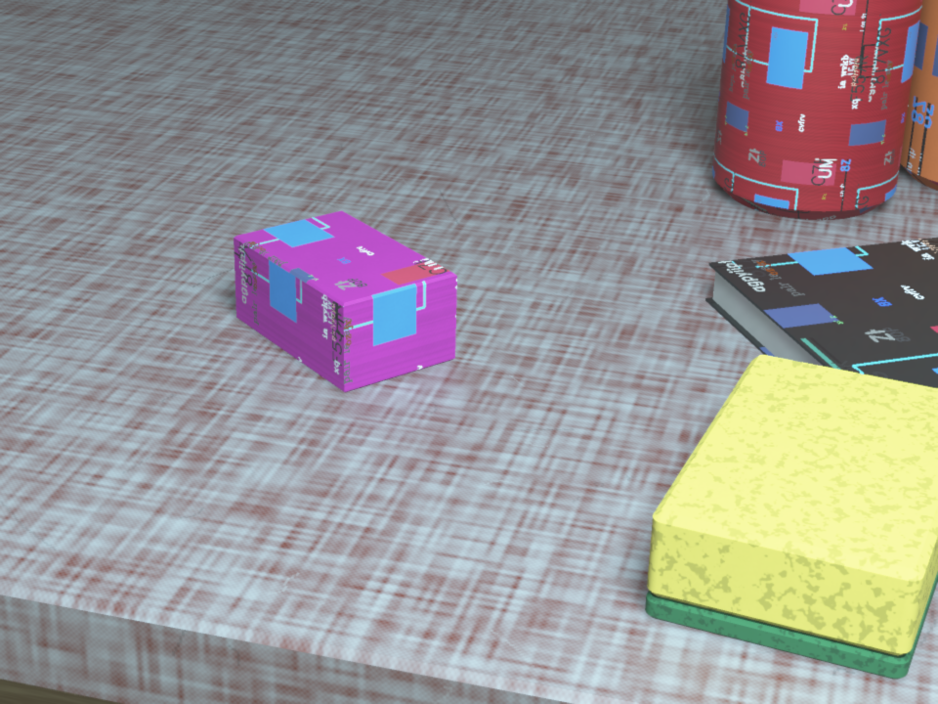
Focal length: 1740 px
What's the distance between the box at <346, 299> and the sponge at <806, 518>? Use cm. Answer: Roughly 16.7 cm.
Need the farther of the sponge at <806, 518> and the box at <346, 299> from the camera. Answer: The box sits farther back.
Of pixel <283, 616> and pixel <319, 264>, which is a longer way from the camera? Answer: My answer is pixel <319, 264>.
Depth comparison between pixel <929, 290> and pixel <711, 32>: which is farther? Answer: I think pixel <711, 32>.
I want to know how far pixel <846, 650> is from pixel <711, 32>. Use cm. Answer: 55.5 cm
At what distance from the camera does pixel <555, 349> appear? Use cm. Answer: Maybe 56.0 cm.
